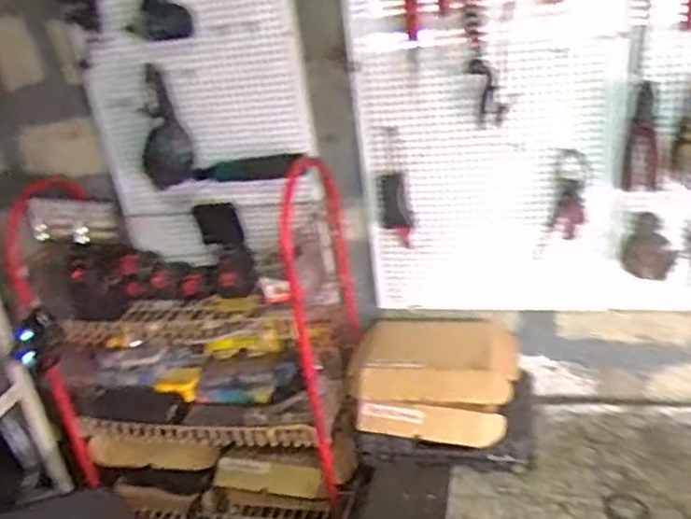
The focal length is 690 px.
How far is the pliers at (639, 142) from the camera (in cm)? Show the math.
Opposite edges: (647, 81), (639, 184)
Actual size across the view ≈ 19.8 cm
Size in the image = √((647 - 639)² + (184 - 81)²) = 103 px
Depth = focal length × actual size / size in the image = 690 × 19.8 / 103 = 132.6 cm
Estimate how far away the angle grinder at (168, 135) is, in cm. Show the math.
Opposite edges: (154, 64), (162, 189)
Actual size across the view ≈ 26.4 cm
Size in the image = √((162 - 154)² + (189 - 64)²) = 125 px
Depth = focal length × actual size / size in the image = 690 × 26.4 / 125 = 145.7 cm
